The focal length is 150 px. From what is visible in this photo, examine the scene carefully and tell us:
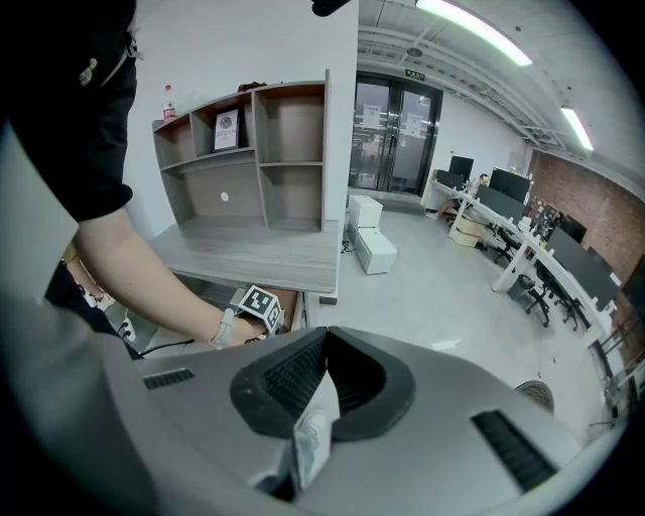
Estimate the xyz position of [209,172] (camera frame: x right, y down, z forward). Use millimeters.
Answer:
(-627, -437, 648)

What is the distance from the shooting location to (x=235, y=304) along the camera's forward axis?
849 millimetres

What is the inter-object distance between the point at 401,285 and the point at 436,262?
0.76 meters

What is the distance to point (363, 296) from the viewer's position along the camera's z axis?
50.25 inches

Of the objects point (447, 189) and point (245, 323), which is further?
point (447, 189)

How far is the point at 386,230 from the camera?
2.27 meters

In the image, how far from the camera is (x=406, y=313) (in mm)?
1129

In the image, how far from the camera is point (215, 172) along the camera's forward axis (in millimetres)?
648

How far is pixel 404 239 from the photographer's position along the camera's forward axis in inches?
81.98

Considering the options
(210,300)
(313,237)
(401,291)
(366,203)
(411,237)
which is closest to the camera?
(313,237)

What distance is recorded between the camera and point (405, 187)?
3.08 metres

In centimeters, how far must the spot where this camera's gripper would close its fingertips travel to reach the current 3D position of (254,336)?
26.3

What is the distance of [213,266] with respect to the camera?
1.491 feet

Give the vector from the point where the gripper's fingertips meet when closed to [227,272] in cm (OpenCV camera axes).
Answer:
(-30.6, 0.8, 32.9)

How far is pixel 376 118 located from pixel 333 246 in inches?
128.39

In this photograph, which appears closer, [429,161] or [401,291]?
[401,291]

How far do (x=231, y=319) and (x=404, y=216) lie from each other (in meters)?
3.27

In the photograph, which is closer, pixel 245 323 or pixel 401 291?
pixel 245 323

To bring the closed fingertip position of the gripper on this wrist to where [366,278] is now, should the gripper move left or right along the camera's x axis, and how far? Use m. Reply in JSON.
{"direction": "right", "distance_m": 0.411}

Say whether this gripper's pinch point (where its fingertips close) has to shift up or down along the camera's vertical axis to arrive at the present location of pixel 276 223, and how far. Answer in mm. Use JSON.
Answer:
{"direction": "up", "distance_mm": 201}

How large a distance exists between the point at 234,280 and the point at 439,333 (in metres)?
1.42

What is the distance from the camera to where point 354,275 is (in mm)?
1483

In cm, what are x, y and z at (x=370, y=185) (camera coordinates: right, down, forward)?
(100.6, -150.9, 315.2)

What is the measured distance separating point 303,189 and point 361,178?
113.51 inches

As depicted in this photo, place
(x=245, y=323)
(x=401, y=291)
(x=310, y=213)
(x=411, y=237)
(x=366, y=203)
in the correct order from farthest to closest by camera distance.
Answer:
(x=411, y=237)
(x=366, y=203)
(x=401, y=291)
(x=310, y=213)
(x=245, y=323)

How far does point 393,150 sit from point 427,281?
8.976 ft

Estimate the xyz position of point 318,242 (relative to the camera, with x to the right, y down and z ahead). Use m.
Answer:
(-0.024, -0.044, 0.590)
